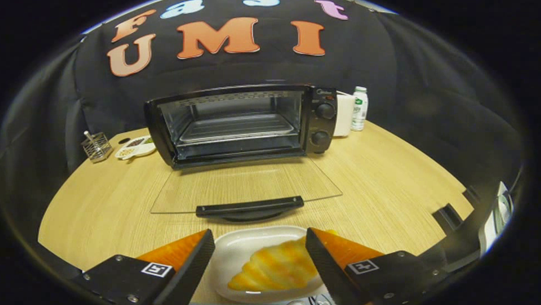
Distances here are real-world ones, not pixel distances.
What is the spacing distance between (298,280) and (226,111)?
0.504m

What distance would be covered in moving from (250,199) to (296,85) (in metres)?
0.247

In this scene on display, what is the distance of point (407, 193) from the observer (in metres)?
0.275

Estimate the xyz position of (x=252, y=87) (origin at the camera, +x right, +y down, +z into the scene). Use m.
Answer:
(-0.030, -0.134, 0.304)

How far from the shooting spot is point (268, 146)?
1.248 ft

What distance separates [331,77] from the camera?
0.866m

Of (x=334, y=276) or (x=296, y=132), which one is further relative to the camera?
(x=296, y=132)

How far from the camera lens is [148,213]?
24.9cm

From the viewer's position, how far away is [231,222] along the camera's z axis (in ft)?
0.789

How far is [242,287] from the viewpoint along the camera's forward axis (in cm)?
14.1

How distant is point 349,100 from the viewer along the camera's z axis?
470 mm

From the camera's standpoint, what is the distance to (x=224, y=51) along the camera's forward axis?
736mm

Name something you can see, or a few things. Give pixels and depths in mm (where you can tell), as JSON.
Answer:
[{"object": "table", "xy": [387, 186], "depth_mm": 300}, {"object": "small wire basket", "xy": [96, 146]}, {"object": "white plate", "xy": [244, 244], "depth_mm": 204}, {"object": "snack dish", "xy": [137, 146], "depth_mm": 491}, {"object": "toaster oven", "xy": [240, 125], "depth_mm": 432}, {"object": "bottle", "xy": [358, 107], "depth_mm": 549}]

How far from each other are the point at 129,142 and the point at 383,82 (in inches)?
53.66

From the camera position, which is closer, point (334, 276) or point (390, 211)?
point (334, 276)

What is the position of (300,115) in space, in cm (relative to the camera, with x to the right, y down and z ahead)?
(6.0, -8.4, 34.6)

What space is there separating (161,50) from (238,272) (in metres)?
1.057

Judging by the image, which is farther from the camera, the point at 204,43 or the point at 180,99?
the point at 204,43
